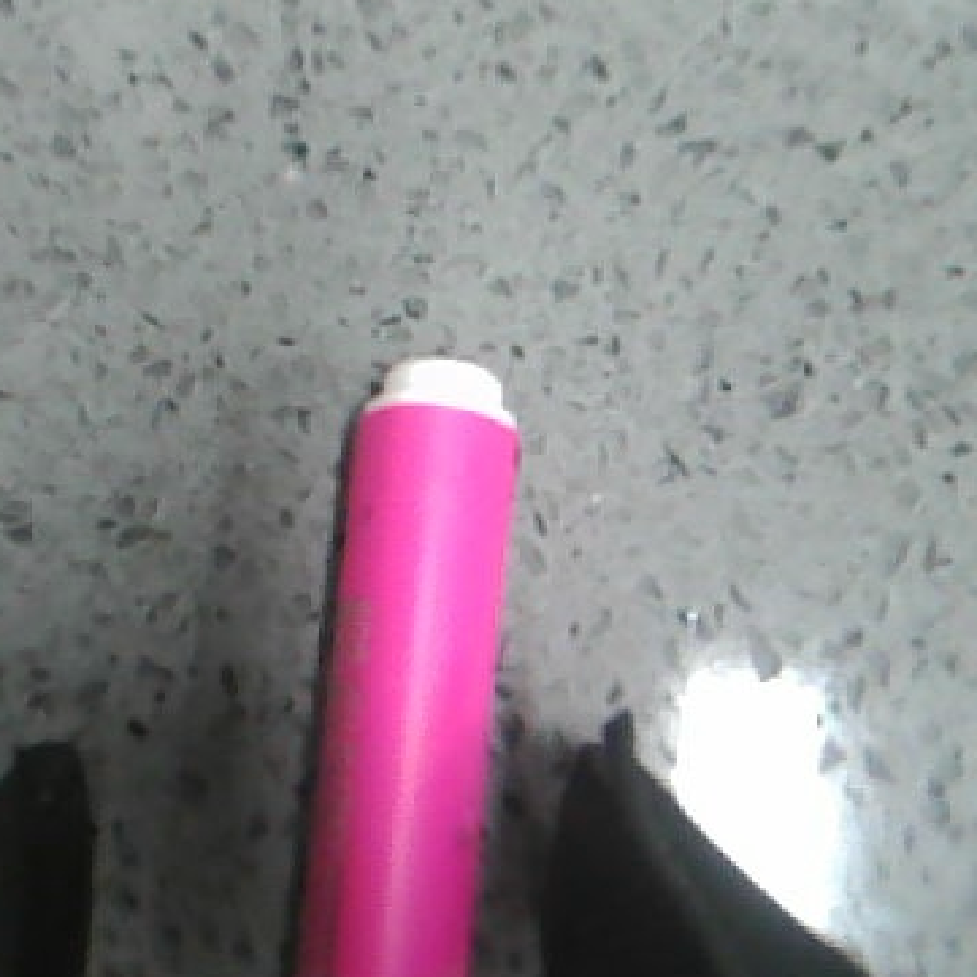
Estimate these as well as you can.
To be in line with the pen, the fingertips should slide 0.008 m right.
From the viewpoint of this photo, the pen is 0.120 m away.
